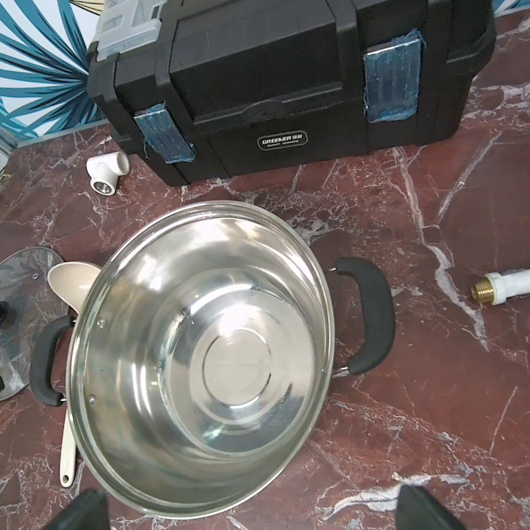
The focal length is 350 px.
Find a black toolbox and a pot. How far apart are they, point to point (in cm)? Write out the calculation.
Black toolbox: pixel (265, 83), depth ≈ 35.1 cm
Pot: pixel (200, 356), depth ≈ 42.9 cm
Difference across the image ≈ 27.7 cm
Depth difference = 42.9 - 35.1 = 7.8 cm
Straight-line distance = √(difference across the image² + depth difference²) = √(27.7² + 7.8²) = 28.8 cm
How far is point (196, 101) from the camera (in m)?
0.379
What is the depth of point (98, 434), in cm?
32.5
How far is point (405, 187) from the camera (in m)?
0.404
